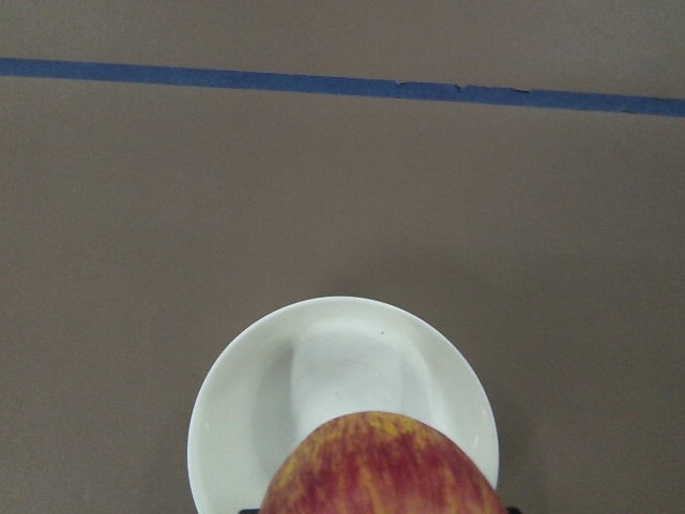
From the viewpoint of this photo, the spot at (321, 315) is 8.6 in away.
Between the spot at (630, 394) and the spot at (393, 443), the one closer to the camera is the spot at (393, 443).
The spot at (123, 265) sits 9.8 in from the camera.
